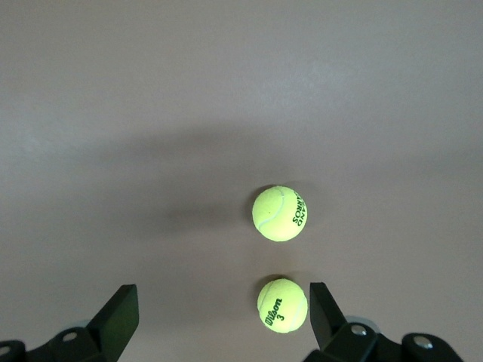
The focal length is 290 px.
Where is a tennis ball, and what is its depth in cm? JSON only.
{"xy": [279, 211], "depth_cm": 33.7}
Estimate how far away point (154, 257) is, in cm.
41.5
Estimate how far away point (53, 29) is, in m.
0.352
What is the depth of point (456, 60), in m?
0.352
